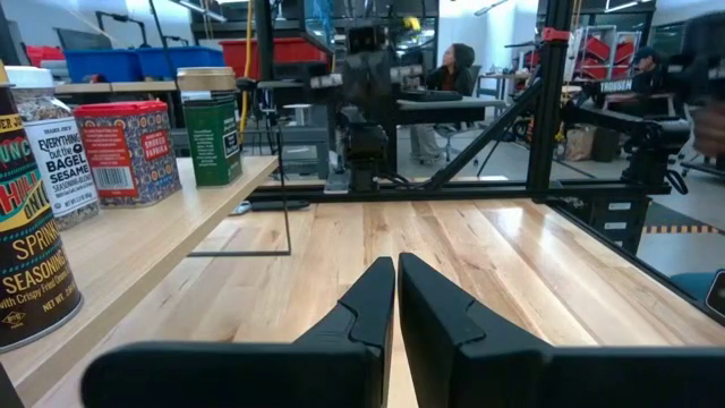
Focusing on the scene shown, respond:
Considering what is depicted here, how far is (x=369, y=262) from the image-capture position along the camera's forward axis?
0.519 meters

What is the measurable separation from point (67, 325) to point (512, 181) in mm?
814

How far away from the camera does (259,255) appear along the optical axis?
54.4 cm

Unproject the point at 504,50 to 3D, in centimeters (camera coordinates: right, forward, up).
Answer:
(125.5, 328.7, 141.9)

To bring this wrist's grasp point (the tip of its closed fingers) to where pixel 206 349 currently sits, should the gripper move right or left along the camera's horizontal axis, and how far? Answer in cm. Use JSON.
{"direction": "left", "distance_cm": 2.6}

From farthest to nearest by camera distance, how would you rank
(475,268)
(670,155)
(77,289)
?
1. (670,155)
2. (475,268)
3. (77,289)

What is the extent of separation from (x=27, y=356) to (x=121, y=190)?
183 mm

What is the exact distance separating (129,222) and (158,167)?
0.065 m

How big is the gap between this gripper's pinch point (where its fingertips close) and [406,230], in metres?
0.518

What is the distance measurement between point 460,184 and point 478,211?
12.4cm

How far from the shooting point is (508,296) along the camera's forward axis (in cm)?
43.4

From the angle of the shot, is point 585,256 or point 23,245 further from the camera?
point 585,256

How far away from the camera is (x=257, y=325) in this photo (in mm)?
390

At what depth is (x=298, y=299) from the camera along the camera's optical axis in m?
0.435

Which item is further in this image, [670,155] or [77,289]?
[670,155]

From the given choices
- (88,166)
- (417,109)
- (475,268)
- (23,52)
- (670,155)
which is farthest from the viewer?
(23,52)

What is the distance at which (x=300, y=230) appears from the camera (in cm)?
63.1

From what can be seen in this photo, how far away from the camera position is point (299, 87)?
1.147 m

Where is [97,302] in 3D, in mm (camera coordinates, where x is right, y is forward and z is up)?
(-129, 175, -45)

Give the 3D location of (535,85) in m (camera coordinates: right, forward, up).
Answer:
(0.327, 0.701, 0.235)

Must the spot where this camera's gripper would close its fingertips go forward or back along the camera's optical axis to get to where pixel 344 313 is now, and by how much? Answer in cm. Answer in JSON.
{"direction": "back", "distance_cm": 4.1}

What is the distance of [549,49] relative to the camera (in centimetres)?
66.3

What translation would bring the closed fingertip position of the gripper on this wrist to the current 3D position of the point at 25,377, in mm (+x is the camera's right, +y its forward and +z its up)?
(-133, 22, -42)

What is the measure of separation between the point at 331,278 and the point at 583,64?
3081mm

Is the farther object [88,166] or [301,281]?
[301,281]

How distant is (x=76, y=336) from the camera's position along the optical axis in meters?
0.153

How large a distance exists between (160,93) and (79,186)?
9.546 feet
